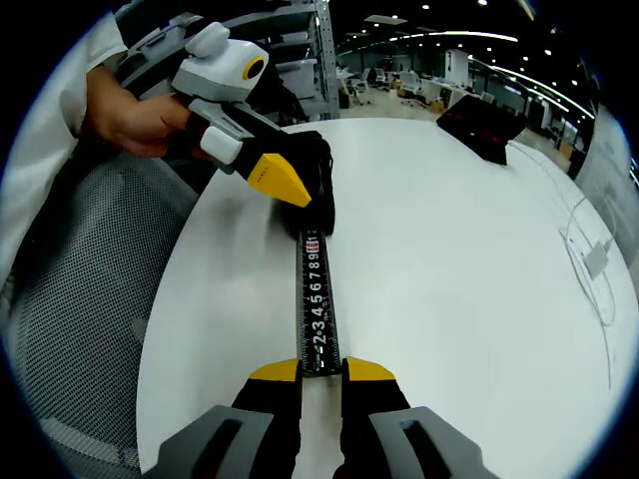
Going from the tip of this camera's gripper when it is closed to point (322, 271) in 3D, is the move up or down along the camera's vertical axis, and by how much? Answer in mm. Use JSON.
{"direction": "up", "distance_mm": 48}

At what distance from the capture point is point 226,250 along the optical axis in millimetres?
196

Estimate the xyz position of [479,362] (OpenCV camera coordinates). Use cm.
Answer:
(11.5, 8.0, 10.8)

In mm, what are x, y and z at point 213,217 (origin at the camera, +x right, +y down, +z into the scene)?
(-136, -45, 236)

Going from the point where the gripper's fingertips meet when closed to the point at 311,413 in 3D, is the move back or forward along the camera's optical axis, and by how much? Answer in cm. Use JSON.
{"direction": "back", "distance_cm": 2.0}

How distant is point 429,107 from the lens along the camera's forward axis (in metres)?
2.80

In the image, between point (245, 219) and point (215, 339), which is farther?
point (245, 219)

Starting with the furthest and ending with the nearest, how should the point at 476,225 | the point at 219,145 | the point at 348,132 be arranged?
the point at 348,132 > the point at 476,225 > the point at 219,145

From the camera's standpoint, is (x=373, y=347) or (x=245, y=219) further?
(x=245, y=219)

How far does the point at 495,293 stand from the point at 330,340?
0.487ft

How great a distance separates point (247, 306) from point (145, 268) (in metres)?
0.18

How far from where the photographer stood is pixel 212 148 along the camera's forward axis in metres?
0.13

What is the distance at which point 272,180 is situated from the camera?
5.88 inches

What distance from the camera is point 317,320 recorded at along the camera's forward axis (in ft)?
0.41

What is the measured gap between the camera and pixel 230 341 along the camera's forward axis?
0.14 m

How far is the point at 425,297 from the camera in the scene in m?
0.15

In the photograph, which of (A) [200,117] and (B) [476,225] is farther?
(B) [476,225]

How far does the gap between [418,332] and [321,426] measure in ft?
0.30

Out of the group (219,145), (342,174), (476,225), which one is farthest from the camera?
(342,174)

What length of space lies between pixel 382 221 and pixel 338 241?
0.05 m

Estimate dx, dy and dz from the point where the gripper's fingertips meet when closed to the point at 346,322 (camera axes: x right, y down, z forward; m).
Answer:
(0.013, -0.013, 0.018)

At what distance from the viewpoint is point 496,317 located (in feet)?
0.41

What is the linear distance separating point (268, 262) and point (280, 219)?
57mm

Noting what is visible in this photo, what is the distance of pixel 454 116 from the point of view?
0.38m

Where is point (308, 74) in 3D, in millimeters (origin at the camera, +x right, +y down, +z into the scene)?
(-85, -1036, 895)

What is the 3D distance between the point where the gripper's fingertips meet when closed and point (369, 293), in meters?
0.05

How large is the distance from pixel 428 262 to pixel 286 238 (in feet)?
0.43
